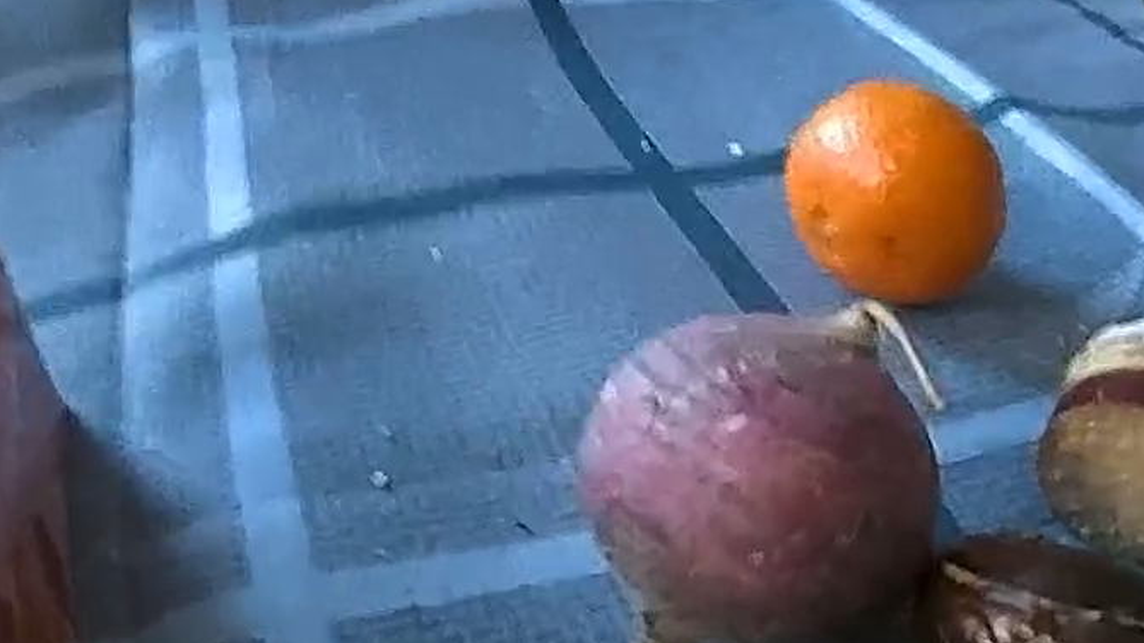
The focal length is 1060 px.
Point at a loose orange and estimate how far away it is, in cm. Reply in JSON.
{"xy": [895, 216], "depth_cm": 20.0}
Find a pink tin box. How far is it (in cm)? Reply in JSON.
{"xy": [2, 489], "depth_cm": 13.2}
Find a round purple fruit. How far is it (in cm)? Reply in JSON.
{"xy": [758, 510], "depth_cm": 12.8}
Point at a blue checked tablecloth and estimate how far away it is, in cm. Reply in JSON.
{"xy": [404, 79], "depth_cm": 27.1}
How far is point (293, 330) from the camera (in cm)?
20.0
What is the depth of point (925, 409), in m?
0.20
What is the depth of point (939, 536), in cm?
17.5
